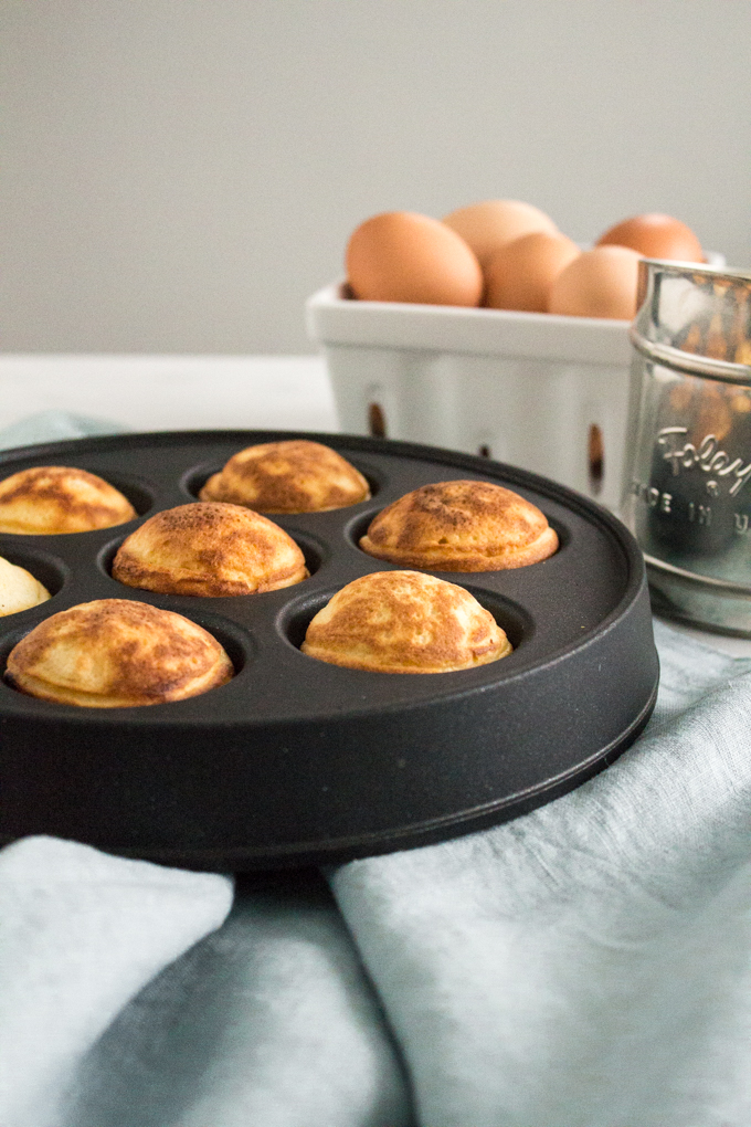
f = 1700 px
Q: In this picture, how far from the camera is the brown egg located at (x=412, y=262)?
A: 0.696 m.
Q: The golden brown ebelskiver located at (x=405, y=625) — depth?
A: 0.499 m.
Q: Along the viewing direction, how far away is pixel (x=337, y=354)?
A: 0.696 m.
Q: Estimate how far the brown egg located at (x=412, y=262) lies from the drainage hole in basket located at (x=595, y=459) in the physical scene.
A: 0.111 m.
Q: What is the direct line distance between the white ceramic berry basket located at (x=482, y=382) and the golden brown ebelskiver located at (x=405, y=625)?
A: 0.205 m.
